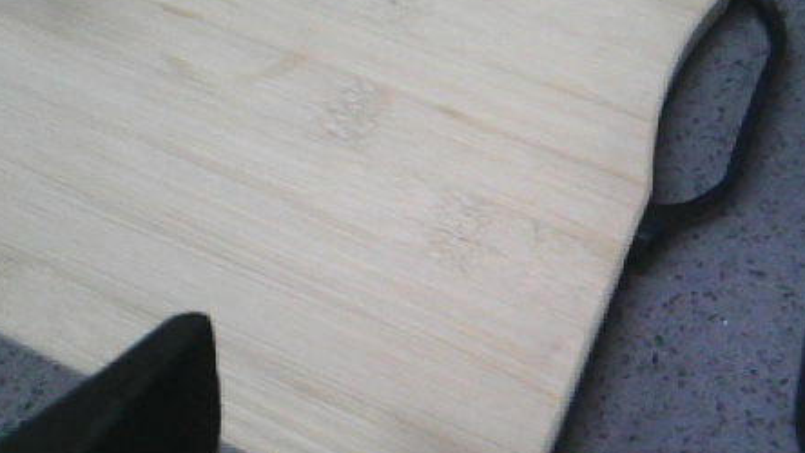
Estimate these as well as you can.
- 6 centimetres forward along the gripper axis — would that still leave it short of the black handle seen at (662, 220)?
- Yes
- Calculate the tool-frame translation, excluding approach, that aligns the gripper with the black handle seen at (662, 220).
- 0.039 metres right, then 0.034 metres down
